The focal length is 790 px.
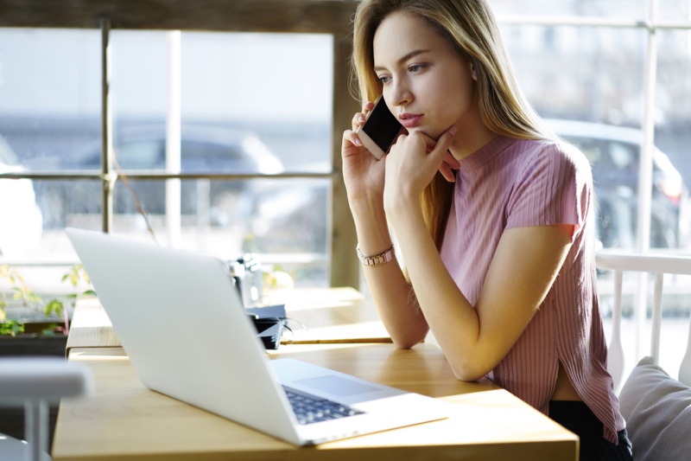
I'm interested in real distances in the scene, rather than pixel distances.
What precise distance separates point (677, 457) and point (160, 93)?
1.91 m

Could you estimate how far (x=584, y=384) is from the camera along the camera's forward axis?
1328mm

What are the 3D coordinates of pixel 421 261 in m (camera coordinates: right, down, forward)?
(0.12, 0.05, 1.27)

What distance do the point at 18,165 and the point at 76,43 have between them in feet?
1.39

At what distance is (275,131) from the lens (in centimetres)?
269

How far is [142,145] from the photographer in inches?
100

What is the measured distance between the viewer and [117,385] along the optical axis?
1183mm

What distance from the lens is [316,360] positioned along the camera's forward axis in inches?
53.4

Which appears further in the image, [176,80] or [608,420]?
[176,80]

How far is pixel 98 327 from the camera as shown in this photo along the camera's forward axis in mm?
1685

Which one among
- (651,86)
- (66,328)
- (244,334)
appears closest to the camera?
(244,334)

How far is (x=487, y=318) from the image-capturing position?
49.1 inches

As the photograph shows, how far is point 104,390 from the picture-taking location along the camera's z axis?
1148 mm

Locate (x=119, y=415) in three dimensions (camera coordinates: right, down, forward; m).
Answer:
(-0.29, 0.24, 1.01)

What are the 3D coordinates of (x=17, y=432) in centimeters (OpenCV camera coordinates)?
(-99, 61, 237)

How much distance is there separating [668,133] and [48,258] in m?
2.39

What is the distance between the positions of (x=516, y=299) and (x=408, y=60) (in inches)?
19.7

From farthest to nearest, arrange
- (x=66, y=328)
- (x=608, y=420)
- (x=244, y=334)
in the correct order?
(x=66, y=328) > (x=608, y=420) > (x=244, y=334)

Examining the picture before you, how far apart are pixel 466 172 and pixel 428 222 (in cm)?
17

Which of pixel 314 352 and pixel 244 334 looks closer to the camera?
pixel 244 334

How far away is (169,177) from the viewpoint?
8.30 feet

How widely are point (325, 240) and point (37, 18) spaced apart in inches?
45.5

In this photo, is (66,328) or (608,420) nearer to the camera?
(608,420)
